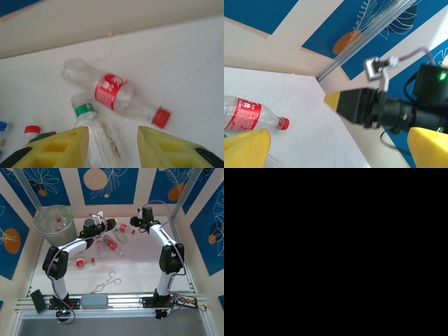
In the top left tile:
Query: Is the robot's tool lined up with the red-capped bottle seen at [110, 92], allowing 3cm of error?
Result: No
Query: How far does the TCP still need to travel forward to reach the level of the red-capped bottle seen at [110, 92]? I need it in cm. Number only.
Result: 13.1
